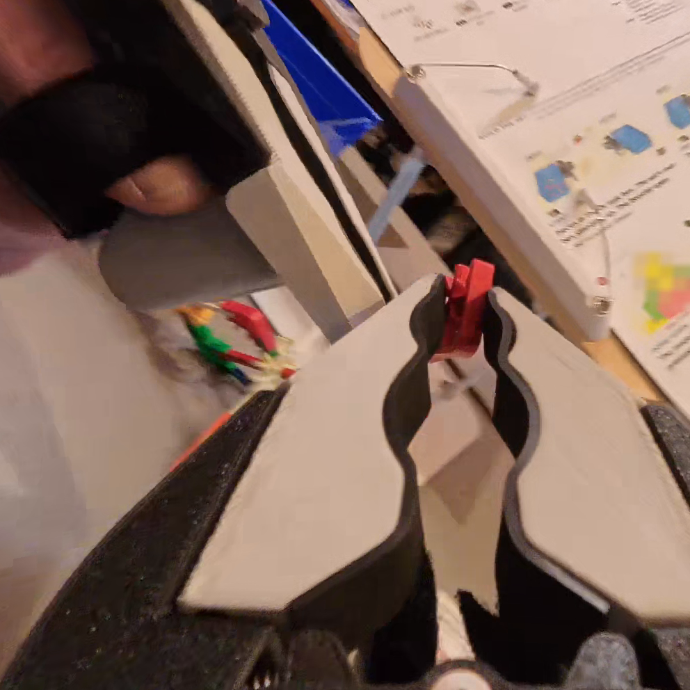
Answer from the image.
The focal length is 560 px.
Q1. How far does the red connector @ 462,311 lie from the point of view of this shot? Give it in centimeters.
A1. 13.3 cm

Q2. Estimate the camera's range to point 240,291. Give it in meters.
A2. 0.151 m

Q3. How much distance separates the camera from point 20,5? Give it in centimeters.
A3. 12.6 cm

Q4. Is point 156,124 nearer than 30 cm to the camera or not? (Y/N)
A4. Y

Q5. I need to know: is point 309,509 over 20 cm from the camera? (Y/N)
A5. N

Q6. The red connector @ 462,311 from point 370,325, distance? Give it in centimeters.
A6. 2.9 cm

